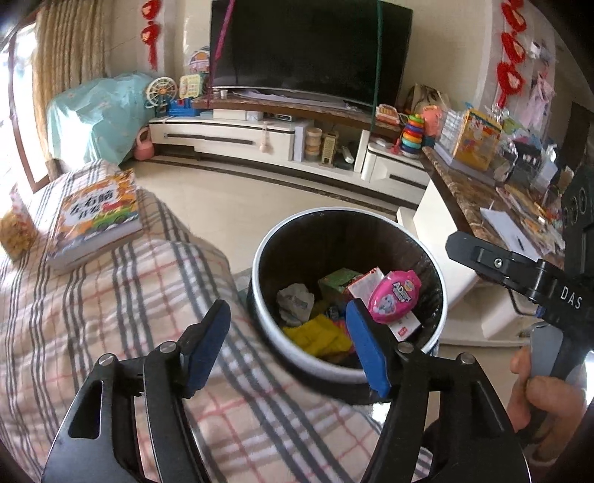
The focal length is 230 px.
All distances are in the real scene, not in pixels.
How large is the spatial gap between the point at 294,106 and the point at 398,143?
23.54 inches

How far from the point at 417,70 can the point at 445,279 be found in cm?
127.2

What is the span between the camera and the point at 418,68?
915 mm

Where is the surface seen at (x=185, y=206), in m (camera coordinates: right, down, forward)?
(-0.532, -0.201, 1.119)

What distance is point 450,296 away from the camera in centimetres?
54.4

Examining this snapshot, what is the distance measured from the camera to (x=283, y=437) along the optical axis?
0.121 meters

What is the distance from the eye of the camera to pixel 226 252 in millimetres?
914

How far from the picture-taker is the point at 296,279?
0.317 m

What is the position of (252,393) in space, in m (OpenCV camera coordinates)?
(-0.024, 0.110, 0.143)

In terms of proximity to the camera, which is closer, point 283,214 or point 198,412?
point 198,412

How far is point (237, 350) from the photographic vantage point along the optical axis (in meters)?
0.158

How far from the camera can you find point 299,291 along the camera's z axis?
316 millimetres

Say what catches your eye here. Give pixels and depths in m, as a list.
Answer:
- white cabinet (260, 138): 1.232 m
- pink wipes pack (394, 295): 0.204 m
- plaid sofa cover (111, 316): 0.169 m
- green box (338, 282): 0.304 m
- book (97, 216): 0.245 m
- marble-topped counter (479, 201): 0.498 m

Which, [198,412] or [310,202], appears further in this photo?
[310,202]

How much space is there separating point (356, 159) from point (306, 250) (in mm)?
1105

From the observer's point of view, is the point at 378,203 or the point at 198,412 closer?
the point at 198,412

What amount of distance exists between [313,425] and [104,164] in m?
0.649

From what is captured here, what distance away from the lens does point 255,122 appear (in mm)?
1221
